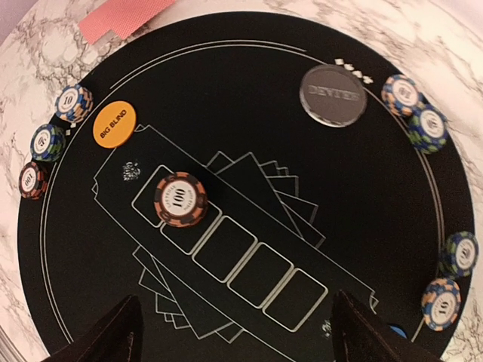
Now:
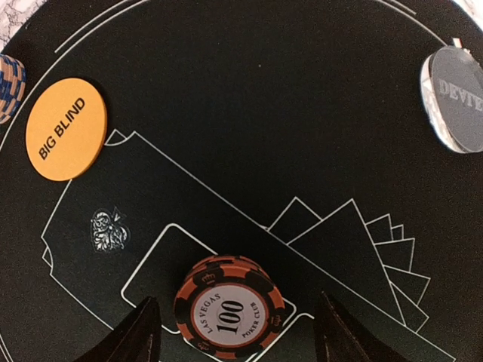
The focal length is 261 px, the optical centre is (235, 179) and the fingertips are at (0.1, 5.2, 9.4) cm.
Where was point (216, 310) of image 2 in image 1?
[172, 194]
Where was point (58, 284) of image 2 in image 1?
[98, 204]
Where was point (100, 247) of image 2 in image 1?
[125, 179]
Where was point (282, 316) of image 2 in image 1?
[203, 198]
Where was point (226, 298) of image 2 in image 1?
[178, 187]
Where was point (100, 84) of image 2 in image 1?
[134, 104]
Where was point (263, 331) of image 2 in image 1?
[194, 206]
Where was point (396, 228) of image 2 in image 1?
[282, 169]
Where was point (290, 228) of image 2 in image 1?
[217, 166]
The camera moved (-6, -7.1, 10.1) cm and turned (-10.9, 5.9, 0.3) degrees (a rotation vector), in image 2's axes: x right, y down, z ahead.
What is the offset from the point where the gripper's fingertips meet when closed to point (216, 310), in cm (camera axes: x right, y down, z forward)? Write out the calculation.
Match in image 1: (172, 194)
Lens distortion: large, but it has little effect on this depth
Without the rotation = (172, 194) rotated by (10.9, -5.9, -0.3) degrees = (142, 144)
Disparity in y = 144 - 310 = -166 px
Pixels from centre = 144 - 179 = -35 px
Depth = (focal length · move down - pixels from centre · move ahead) / disparity = (261 · (-7.1) - (-35) · 10.1) / (-166) = (-1853.1 - (-353.5)) / (-166) = -1499.6 / (-166) = 9.0 cm
Right of the camera ≈ -0.7 cm
Down from the camera ≈ 5.0 cm
Offset = (right, down, depth) - fingertips = (-0.7, 5.0, 9.0) - (0.1, 5.2, 9.4) = (-0.8, -0.2, -0.4) cm
Would closing now pinch that exact spot? yes
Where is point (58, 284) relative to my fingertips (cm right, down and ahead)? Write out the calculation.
Match in image 1: (98, 204)
Lens distortion: too large to triangulate
Estimated depth ≈ 10.4 cm
Right of the camera ≈ -9.0 cm
Down from the camera ≈ 5.4 cm
Offset = (right, down, depth) - fingertips = (-9.0, 5.4, 10.4) - (0.1, 5.2, 9.4) = (-9.1, 0.2, 1.0) cm
Would closing now pinch that exact spot? no
